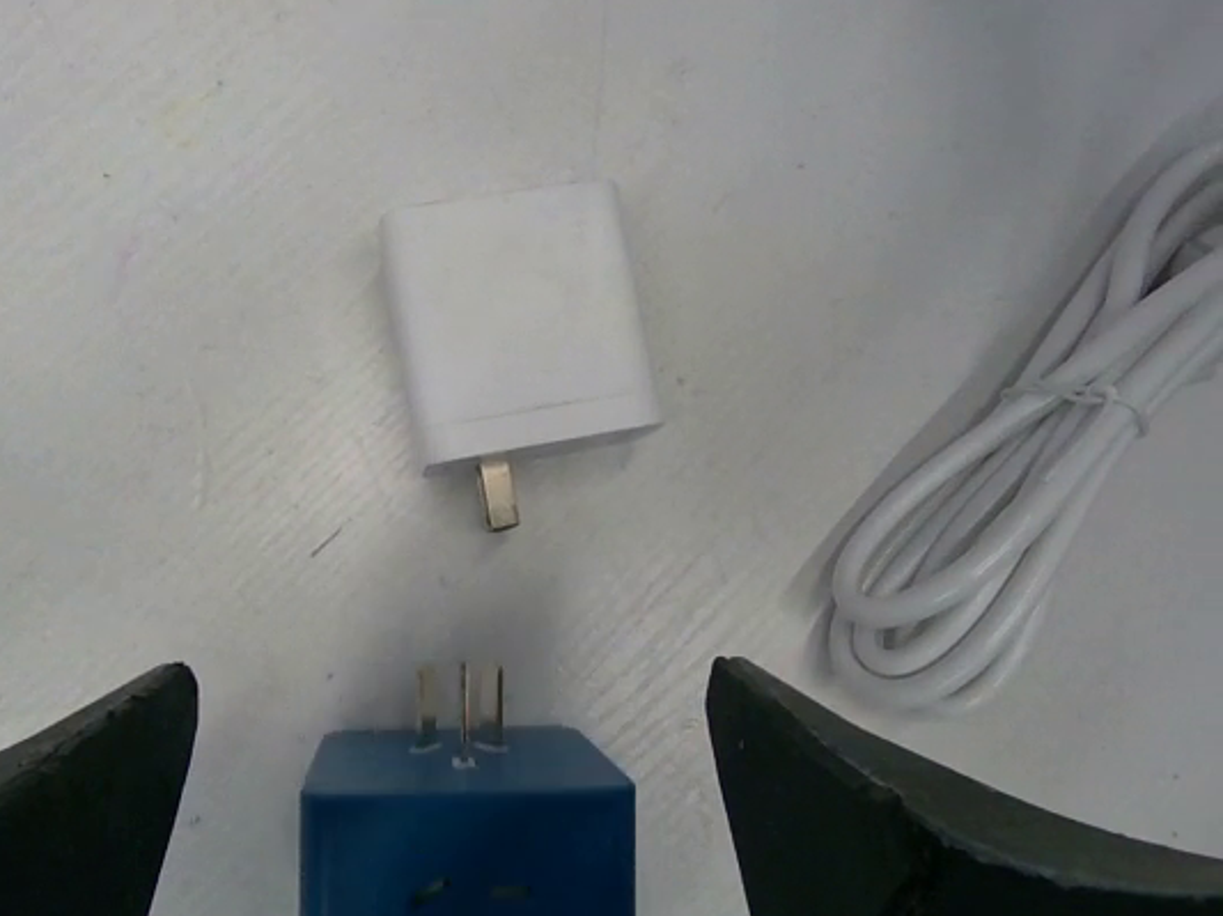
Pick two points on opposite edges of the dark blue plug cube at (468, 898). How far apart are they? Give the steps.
Physical span ≈ 5.8 cm
Endpoints: (301, 898), (632, 898)
Span in pixels = 632 − 301 = 331 px
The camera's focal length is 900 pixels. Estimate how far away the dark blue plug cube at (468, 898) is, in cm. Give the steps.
Distance = focal length × physical span ÷ span in pixels = 900 × 5.8 ÷ 331 = 15.8 cm
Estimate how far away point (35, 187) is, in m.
0.21
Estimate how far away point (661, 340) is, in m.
0.23
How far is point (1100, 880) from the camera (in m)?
0.06
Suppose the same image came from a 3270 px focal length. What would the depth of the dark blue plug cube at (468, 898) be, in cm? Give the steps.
Distance = focal length × physical span ÷ span in pixels = 3270 × 5.8 ÷ 331 = 57.3 cm
